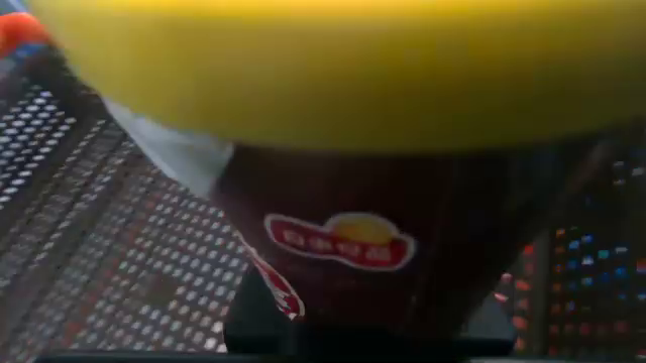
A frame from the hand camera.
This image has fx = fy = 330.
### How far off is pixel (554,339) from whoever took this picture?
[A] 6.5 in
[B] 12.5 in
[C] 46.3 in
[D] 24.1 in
A

